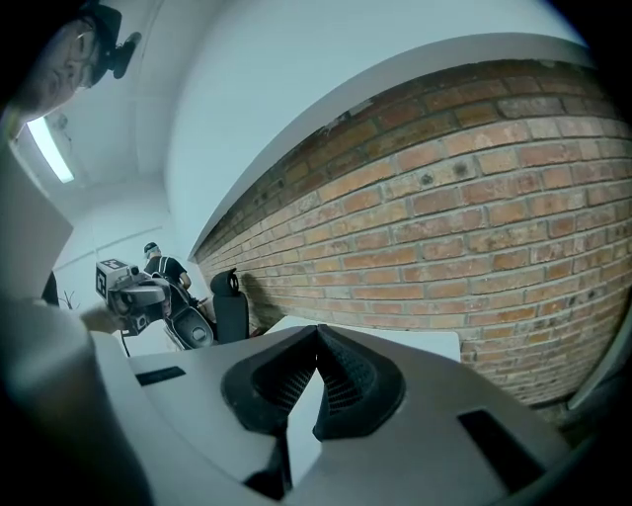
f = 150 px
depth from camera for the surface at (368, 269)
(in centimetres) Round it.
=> approximately 46 centimetres
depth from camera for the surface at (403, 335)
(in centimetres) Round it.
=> approximately 43 centimetres
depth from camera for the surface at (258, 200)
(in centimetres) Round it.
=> approximately 66 centimetres
